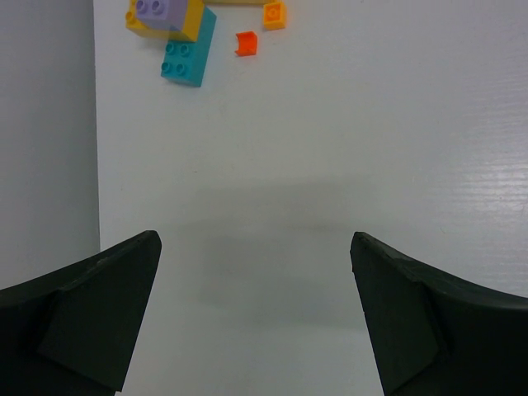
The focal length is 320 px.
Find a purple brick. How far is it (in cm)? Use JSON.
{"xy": [158, 14], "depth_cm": 23.6}
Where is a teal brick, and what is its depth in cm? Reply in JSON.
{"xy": [184, 63], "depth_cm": 27.4}
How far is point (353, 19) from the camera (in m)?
0.235
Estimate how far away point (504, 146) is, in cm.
19.8
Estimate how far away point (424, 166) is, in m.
0.217
